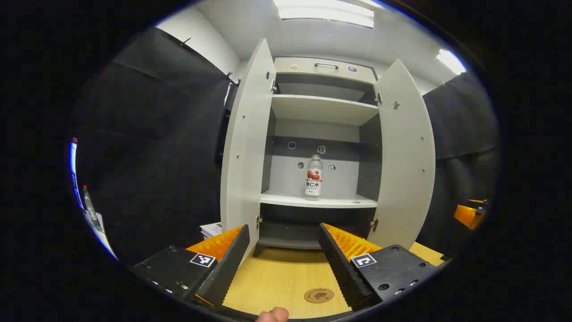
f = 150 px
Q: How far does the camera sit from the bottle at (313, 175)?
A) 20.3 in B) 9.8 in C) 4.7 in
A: A
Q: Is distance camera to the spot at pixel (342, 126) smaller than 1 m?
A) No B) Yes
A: B
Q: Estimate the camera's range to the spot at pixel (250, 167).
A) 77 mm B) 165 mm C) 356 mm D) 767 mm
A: C
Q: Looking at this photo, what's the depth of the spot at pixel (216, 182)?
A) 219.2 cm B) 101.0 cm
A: B
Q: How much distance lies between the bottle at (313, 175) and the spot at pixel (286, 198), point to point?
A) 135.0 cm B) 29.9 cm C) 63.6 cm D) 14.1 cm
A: D
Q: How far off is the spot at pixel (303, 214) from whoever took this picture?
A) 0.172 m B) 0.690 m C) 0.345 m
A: B
